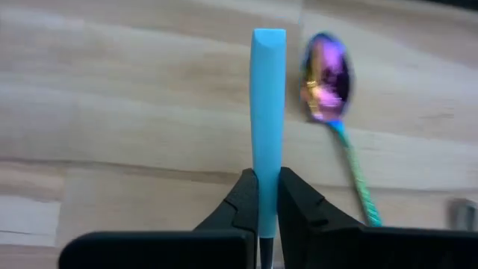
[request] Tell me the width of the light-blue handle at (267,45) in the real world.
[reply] 11 mm.
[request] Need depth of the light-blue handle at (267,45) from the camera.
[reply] 79 mm.
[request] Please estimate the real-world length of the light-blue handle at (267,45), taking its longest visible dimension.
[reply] 76 mm.
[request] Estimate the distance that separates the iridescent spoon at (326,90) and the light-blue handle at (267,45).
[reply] 76 mm.
